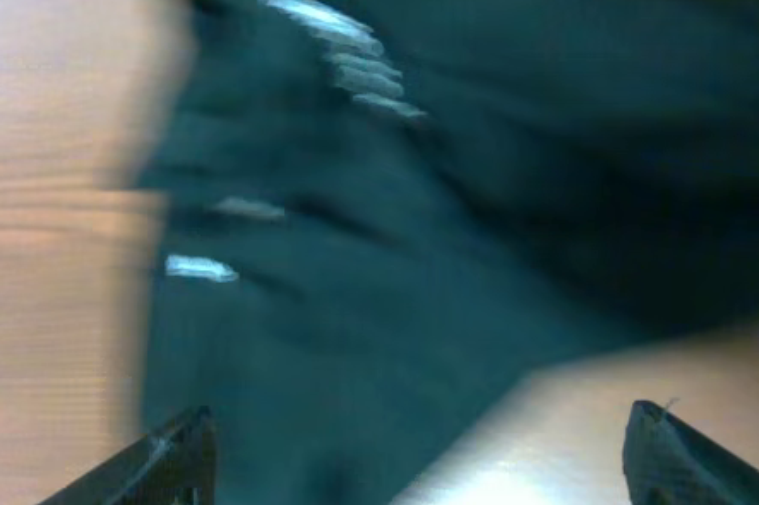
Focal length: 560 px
(1) How far must I translate sideways so my jaws align with the black fabric near <679, 170>? (Unit: centimetres) Round it. Leave out the unit. Use signs: + is right.
Solution: 11
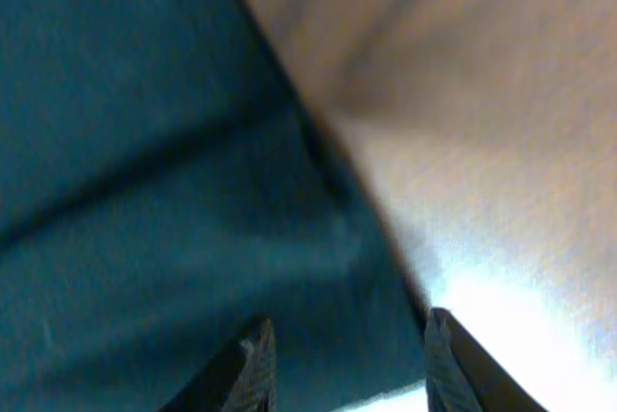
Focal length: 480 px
(2) How far must I translate sideways so my jaws align with the black fabric near <123, 207>? (Unit: centimetres) Round it. Leave out the unit. Positive means right.
Solution: -7
